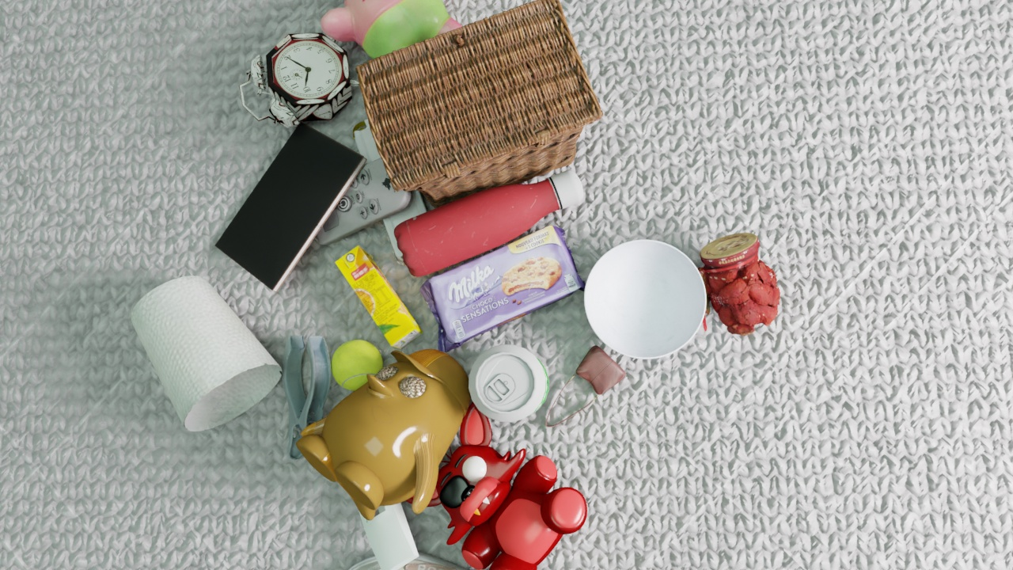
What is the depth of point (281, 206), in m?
0.97
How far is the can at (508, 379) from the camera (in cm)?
87.1
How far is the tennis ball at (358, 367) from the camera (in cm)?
93.0
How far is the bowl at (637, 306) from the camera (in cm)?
90.2
